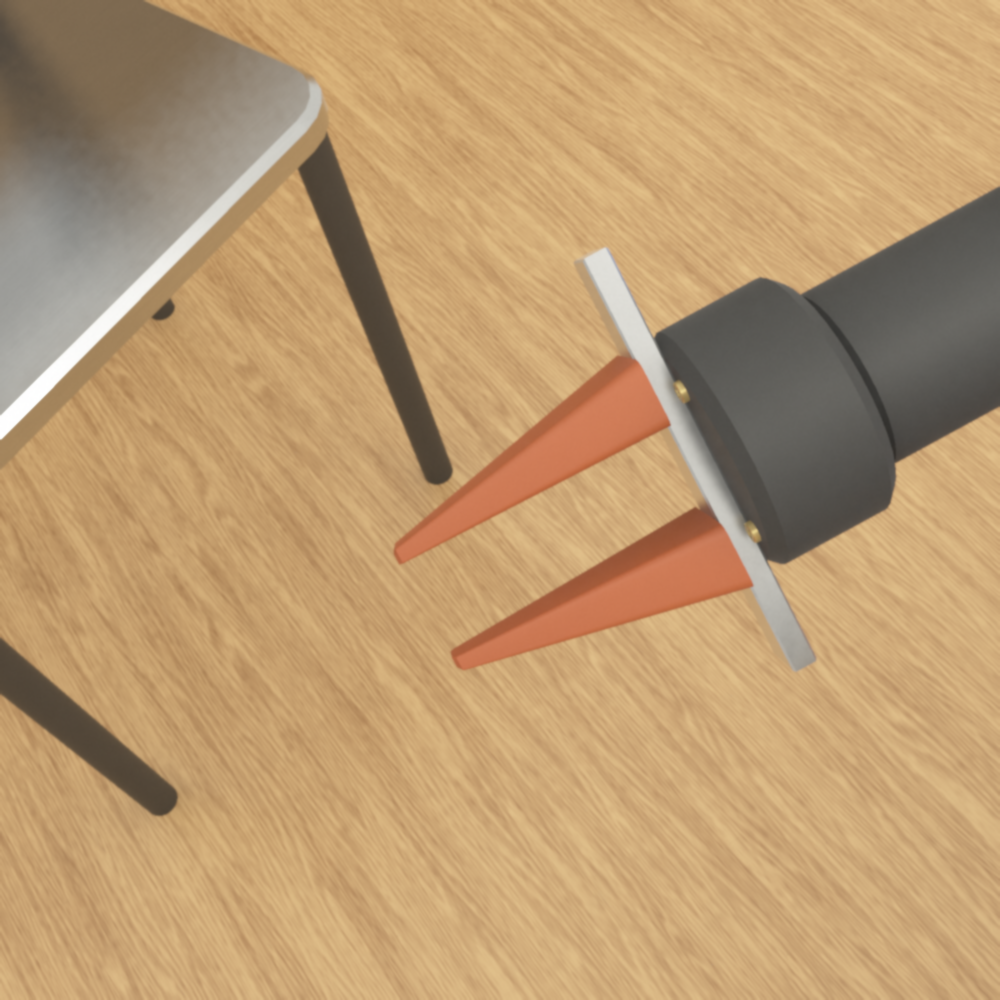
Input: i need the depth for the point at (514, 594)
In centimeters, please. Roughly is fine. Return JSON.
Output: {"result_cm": 119}
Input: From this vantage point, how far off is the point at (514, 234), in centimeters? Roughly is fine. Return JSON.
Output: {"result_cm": 139}
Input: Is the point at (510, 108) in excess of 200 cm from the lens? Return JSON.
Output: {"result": false}
